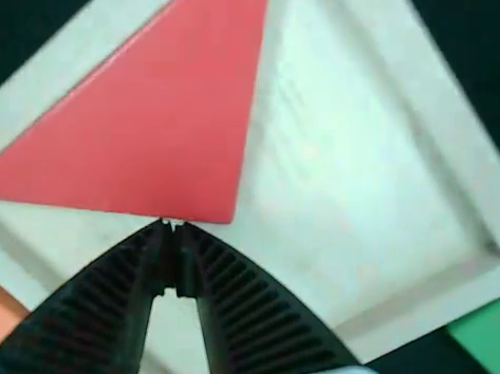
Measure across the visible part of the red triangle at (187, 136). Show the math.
Actual size ≈ 4.4 cm
Edge pixels: (112, 52), (237, 192)
Size in pixels = sqrt((237 - 112)^2 + (192 - 52)^2) = 188 px
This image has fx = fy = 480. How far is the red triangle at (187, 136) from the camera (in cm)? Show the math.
Depth = focal length * actual size / size in pixels = 480 * 4.4 / 188 = 11.2 cm
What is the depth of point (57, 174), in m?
0.12
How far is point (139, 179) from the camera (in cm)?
11.9
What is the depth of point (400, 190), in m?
0.12
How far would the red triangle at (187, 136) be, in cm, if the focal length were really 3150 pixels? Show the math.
Depth = focal length * actual size / size in pixels = 3150 * 4.4 / 188 = 73.7 cm
